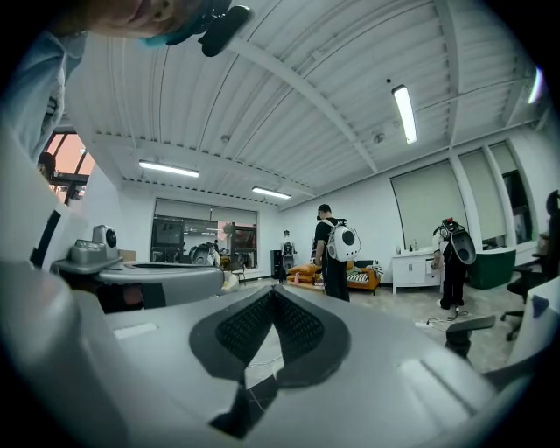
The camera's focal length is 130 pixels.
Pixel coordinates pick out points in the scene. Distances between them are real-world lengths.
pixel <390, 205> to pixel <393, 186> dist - 45 centimetres
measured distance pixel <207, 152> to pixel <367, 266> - 388 centimetres
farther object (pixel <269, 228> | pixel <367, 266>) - pixel <269, 228>
